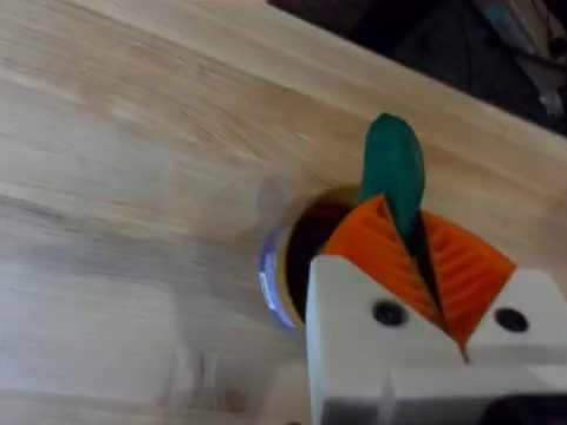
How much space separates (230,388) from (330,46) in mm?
338

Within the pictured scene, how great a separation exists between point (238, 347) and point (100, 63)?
0.876 ft

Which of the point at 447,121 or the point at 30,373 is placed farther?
the point at 447,121

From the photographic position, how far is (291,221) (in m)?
0.30

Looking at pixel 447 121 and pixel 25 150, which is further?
pixel 447 121

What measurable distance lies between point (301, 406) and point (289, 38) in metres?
0.34

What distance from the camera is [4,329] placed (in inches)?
12.10

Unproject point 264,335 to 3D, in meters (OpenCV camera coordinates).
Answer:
(-0.016, 0.103, 0.359)

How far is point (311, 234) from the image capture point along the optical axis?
36.3cm

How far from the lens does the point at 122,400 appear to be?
1.027 feet

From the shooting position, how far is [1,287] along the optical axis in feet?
1.03

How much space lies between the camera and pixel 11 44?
354 mm

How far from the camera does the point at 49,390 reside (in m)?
0.30

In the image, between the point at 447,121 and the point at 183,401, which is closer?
the point at 183,401

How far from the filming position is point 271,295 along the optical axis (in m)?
0.33

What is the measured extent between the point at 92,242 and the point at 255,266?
0.13 metres

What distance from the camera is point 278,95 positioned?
1.390 feet

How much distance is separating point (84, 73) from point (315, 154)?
215 mm

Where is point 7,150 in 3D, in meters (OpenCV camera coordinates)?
(-0.210, -0.047, 0.336)

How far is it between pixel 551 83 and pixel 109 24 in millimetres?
1867

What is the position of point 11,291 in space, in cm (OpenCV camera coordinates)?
(-19.6, 5.7, 31.6)
